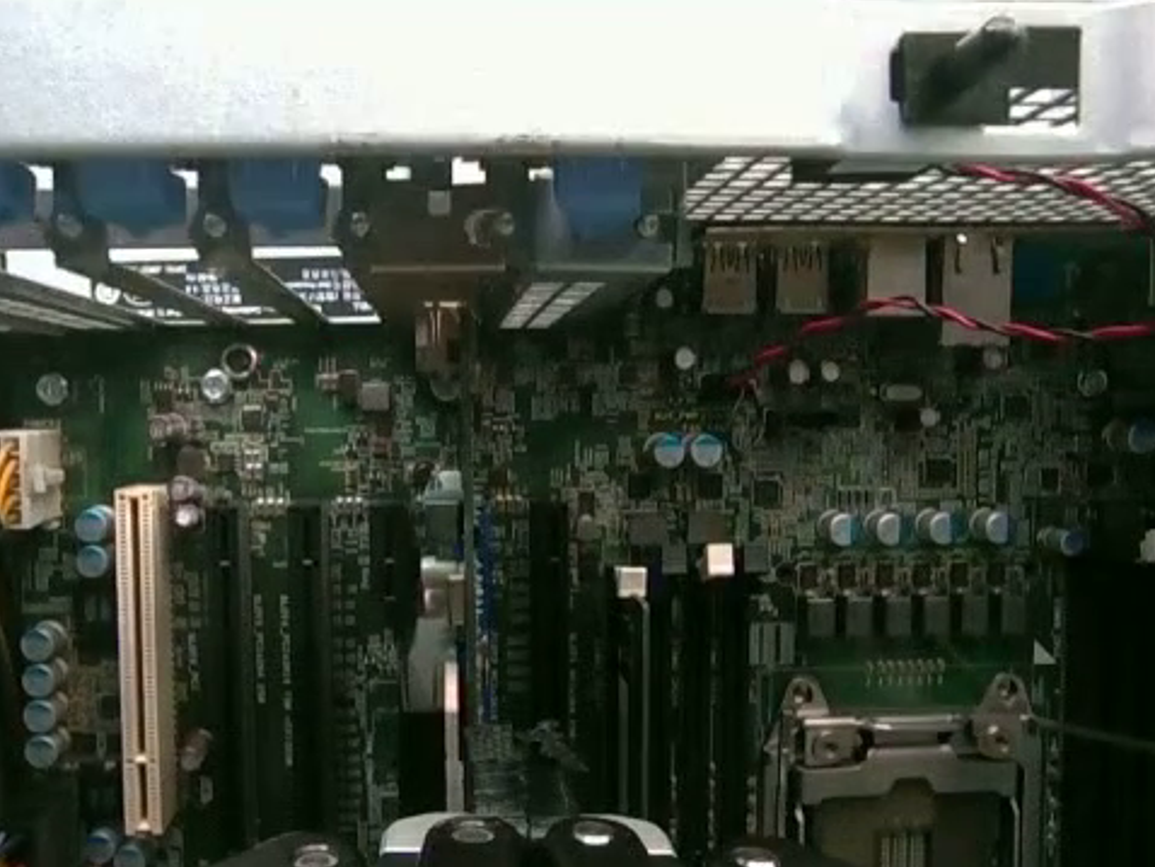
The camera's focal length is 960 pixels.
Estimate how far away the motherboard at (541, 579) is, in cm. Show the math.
Physical size ≈ 27.5 cm
Edge pixels: (16, 576), (1065, 583)
Size in the image = √((1065 − 16)² + (583 − 576)²) = 1049 px
Depth = focal length × physical size ÷ size in the image = 960 × 27.5 ÷ 1049 = 25.2 cm
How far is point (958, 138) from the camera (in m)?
0.096
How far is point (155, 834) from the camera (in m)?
0.235
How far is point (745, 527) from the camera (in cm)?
24.8
